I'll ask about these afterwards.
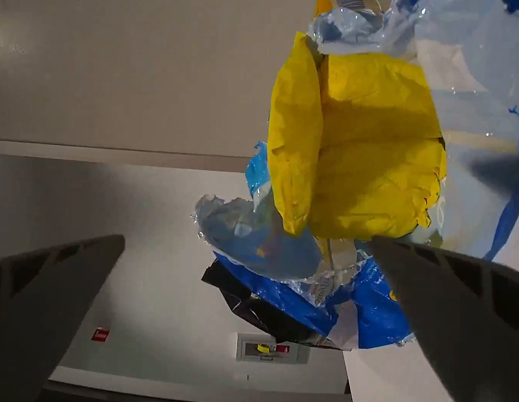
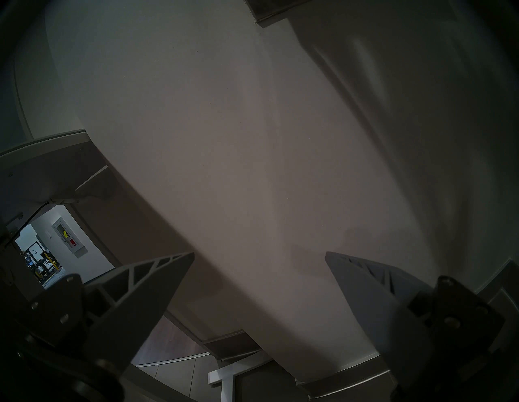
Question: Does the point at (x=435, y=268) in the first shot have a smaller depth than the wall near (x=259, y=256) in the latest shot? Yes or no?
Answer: Yes

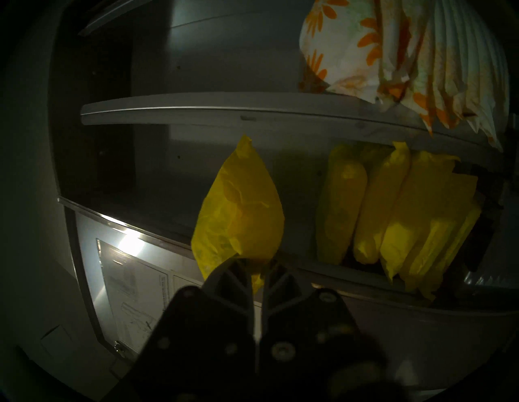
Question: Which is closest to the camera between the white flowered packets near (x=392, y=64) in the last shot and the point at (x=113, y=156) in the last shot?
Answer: The white flowered packets near (x=392, y=64) in the last shot

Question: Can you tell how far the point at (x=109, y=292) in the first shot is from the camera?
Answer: ~3.15 meters

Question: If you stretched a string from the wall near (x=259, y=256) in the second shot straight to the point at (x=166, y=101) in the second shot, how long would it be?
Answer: ~0.28 meters

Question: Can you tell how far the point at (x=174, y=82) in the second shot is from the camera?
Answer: ~0.23 meters

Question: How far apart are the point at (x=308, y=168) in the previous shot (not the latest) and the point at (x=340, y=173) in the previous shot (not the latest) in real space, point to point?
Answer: ~0.05 meters

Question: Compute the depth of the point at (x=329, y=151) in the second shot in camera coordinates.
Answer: ~0.28 meters

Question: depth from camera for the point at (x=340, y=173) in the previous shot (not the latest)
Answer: ~0.29 meters

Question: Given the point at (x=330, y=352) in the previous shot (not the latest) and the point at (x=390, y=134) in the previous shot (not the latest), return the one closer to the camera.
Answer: The point at (x=390, y=134) in the previous shot (not the latest)

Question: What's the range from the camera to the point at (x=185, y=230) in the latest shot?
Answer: ~0.18 meters

